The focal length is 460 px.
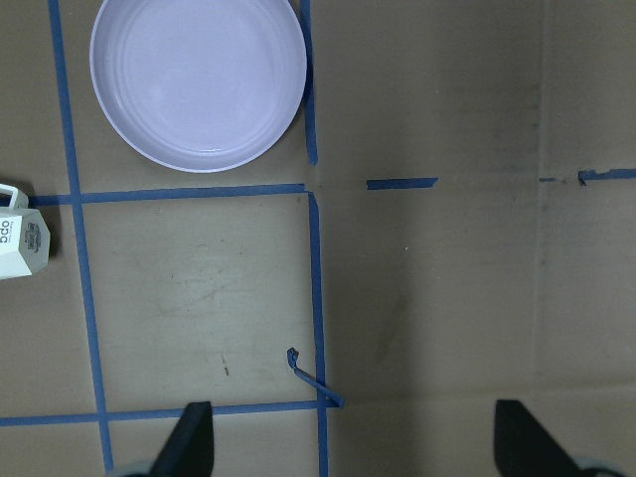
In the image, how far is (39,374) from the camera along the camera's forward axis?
1.615ft

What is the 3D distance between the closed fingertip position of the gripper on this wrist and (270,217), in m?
0.332

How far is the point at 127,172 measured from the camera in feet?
1.517

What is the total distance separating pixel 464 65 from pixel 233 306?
1.126 feet

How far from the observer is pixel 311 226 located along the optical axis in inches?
18.86

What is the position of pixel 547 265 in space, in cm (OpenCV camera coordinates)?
(24.3, 3.0, 49.7)

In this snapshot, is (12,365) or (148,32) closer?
(148,32)

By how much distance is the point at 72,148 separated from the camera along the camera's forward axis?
1.498ft

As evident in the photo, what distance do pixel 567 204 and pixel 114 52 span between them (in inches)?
18.90

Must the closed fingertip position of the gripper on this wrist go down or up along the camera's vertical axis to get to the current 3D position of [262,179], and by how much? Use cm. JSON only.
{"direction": "up", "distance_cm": 11.8}

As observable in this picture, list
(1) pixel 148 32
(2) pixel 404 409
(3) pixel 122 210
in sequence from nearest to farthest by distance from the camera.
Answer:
(1) pixel 148 32
(3) pixel 122 210
(2) pixel 404 409

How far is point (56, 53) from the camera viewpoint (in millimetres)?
441

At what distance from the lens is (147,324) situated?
0.489m

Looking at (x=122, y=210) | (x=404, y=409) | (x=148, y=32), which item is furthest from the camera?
(x=404, y=409)

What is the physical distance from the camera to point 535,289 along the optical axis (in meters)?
0.500

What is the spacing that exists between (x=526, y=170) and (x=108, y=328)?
0.470 metres

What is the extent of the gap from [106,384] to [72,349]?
0.172 feet

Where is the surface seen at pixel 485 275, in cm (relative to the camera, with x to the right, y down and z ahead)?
(17.6, 4.1, 49.6)

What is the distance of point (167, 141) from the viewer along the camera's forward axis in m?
0.452

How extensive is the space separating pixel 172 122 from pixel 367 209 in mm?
213

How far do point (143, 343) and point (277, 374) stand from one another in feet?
0.484

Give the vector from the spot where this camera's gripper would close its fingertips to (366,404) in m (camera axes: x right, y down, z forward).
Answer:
(0.037, 0.128, 0.353)

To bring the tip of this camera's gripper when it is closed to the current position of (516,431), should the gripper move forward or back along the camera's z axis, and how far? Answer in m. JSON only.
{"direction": "back", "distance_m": 0.031}

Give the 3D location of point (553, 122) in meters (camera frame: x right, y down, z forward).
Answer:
(0.237, -0.119, 0.472)

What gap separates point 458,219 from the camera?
484 mm

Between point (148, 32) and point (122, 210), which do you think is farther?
point (122, 210)

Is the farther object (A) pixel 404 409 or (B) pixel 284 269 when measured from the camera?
(A) pixel 404 409
